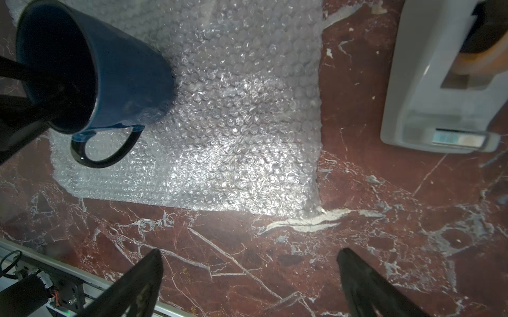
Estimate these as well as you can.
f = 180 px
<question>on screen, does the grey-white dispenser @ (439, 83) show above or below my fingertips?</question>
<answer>above</answer>
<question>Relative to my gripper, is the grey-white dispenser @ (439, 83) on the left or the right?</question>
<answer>right</answer>
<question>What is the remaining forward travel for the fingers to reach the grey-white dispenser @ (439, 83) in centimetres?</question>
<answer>5.9</answer>
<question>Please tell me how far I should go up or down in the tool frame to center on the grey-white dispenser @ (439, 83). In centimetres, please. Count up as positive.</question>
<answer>7.6</answer>
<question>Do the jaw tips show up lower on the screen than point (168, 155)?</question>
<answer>yes</answer>
